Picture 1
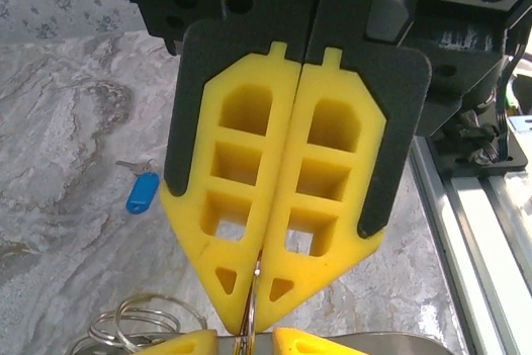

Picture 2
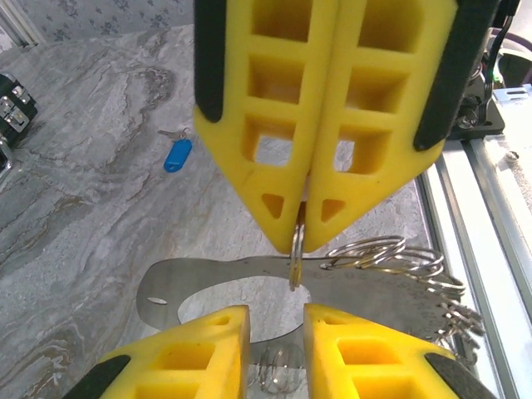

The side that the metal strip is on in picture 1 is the right.
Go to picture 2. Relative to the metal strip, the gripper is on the left.
